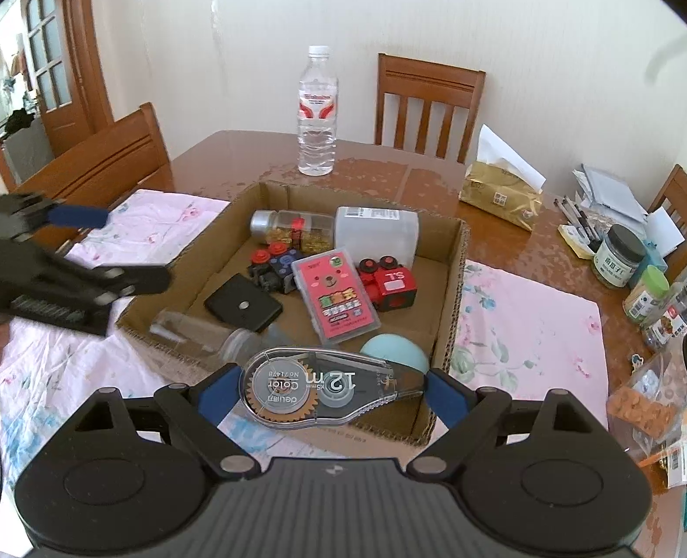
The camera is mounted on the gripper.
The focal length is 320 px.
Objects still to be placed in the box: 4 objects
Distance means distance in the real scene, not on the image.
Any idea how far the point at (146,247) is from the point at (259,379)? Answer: 36.8 cm
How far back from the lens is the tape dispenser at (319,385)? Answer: 12.9 cm
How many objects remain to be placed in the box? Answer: There are 4 objects still to be placed in the box.
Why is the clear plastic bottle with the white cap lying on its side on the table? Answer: The bottle is not lying on its side; it is standing upright.
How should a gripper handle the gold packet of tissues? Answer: It should grasp the packet lightly at its sides so that the soft packaging and the protruding tissue are not crushed.
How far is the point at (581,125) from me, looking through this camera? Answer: 89.5 cm
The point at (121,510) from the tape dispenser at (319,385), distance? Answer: 9.9 cm
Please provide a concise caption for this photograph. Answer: A black gripper holds a small dispenser above an open cardboard box of assorted items on a dining table.
